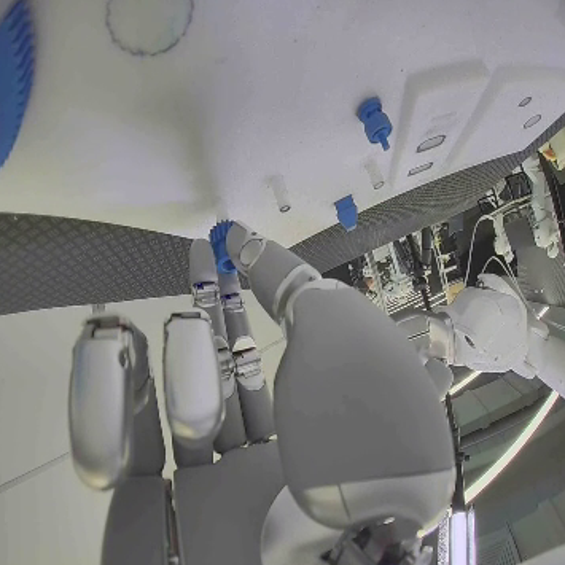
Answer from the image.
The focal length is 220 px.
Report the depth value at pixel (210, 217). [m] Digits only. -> 0.139
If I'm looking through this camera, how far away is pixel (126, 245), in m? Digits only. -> 0.126
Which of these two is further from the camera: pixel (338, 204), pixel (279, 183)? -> pixel (338, 204)
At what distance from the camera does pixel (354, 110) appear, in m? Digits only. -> 0.094
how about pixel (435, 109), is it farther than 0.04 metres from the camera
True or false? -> True.
